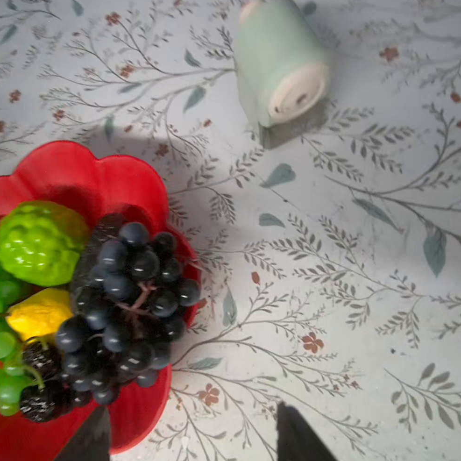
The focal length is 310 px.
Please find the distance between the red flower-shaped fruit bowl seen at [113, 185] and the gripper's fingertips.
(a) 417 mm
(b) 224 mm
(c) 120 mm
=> (b)
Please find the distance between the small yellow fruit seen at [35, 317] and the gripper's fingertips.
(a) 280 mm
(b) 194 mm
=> (b)
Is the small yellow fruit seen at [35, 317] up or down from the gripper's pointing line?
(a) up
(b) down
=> (b)
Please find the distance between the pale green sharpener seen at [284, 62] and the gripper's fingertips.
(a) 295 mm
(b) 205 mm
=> (b)
